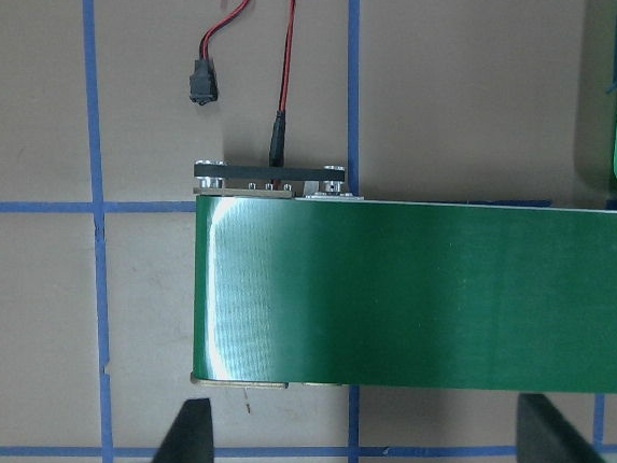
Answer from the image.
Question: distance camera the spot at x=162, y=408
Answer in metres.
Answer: It's roughly 0.489 metres from the lens.

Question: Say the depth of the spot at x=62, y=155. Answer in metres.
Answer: Close to 0.471 metres.

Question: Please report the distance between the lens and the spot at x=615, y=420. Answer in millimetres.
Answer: Maybe 489 millimetres.

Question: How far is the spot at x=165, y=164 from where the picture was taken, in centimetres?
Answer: 47.2 centimetres from the camera.

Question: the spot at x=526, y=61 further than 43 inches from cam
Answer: no

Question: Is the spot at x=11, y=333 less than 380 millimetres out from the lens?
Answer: no

